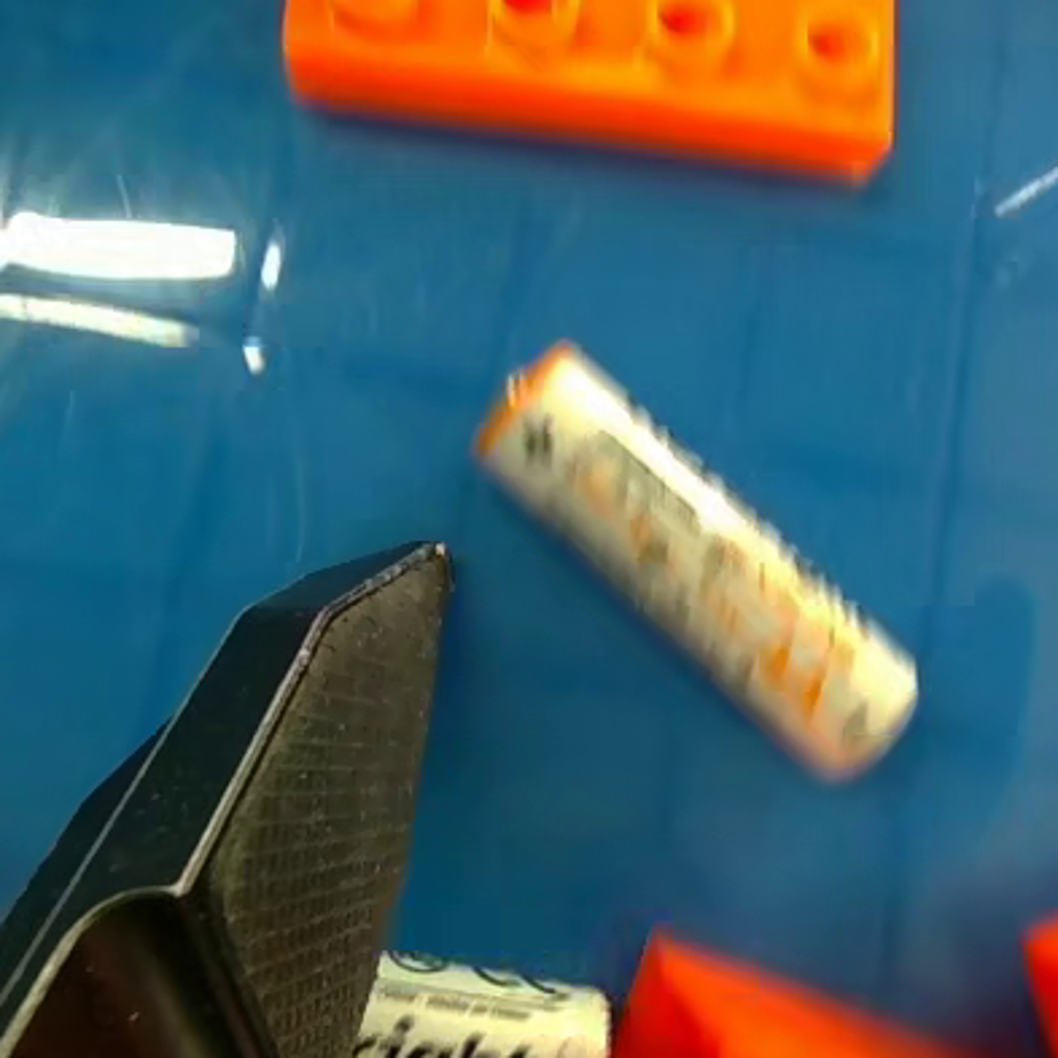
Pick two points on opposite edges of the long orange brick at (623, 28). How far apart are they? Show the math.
Actual size ≈ 6.2 cm
Edges: (284, 28), (895, 28)
Size in the image = 895 - 284 = 611 px
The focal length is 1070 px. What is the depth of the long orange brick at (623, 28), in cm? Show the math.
Depth = focal length * actual size / size in the image = 1070 * 6.2 / 611 = 10.9 cm
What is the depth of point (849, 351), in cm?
11.7
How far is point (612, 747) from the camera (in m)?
0.11
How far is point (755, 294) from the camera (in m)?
0.12
